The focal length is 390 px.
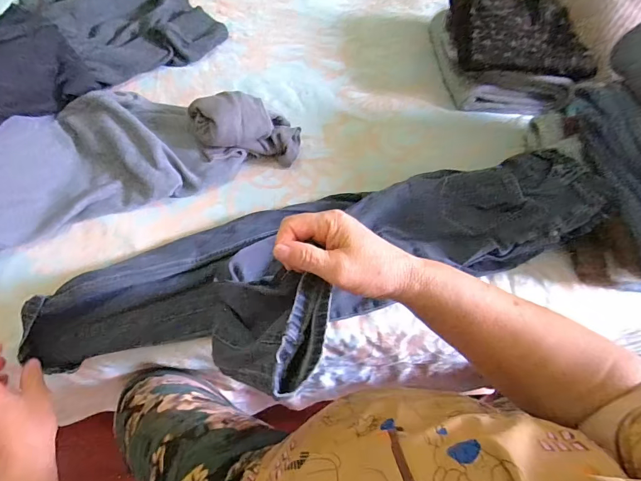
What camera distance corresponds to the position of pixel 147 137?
0.625 meters

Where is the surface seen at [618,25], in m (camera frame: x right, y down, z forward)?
(0.566, -0.412, 0.818)

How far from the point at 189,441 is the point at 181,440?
0.010 m

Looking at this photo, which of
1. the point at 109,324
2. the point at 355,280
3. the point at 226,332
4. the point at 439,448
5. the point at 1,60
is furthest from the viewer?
the point at 1,60

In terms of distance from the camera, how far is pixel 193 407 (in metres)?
0.556

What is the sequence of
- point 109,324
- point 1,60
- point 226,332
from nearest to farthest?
point 226,332 → point 109,324 → point 1,60

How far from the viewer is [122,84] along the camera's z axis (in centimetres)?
75.6

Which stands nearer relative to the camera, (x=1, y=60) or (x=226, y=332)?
(x=226, y=332)

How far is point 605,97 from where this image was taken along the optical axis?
0.687 metres

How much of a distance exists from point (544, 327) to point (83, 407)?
0.851 metres

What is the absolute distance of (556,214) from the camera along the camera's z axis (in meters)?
0.655

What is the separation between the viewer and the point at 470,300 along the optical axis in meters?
0.341

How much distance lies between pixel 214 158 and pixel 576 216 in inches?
23.25

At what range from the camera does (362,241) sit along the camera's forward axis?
332 mm

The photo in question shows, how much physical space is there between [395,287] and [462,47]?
0.661 metres

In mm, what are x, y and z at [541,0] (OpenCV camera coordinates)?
(450, -495, 864)

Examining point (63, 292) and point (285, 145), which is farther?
point (285, 145)

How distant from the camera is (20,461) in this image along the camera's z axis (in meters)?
0.336

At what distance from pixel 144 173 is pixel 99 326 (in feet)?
0.841

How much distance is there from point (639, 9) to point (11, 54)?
1153mm

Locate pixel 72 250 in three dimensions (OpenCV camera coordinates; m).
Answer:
(-0.392, 0.016, 0.571)

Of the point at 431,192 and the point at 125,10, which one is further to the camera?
the point at 125,10

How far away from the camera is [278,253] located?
324mm
